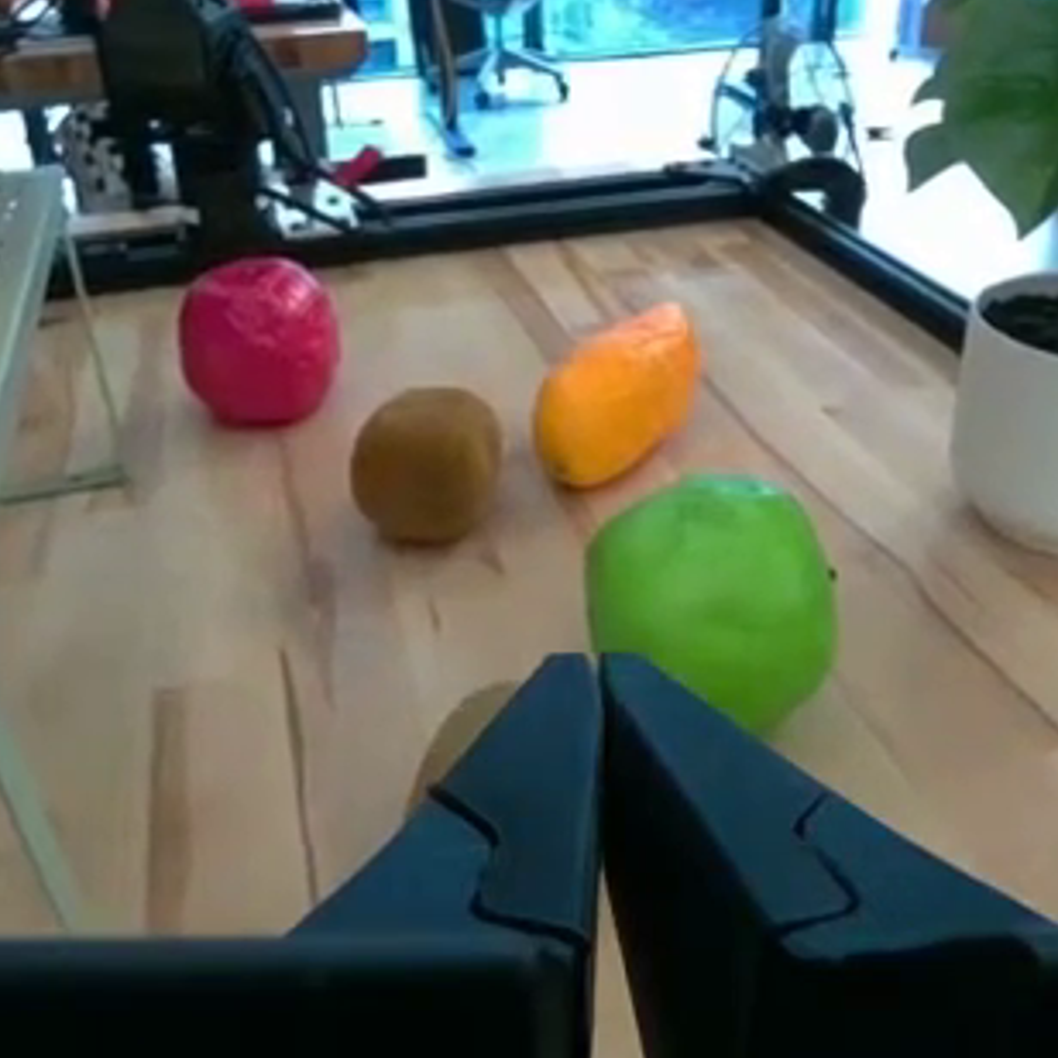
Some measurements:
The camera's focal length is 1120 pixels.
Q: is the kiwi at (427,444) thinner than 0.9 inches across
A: no
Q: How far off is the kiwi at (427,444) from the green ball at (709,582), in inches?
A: about 5.9 inches
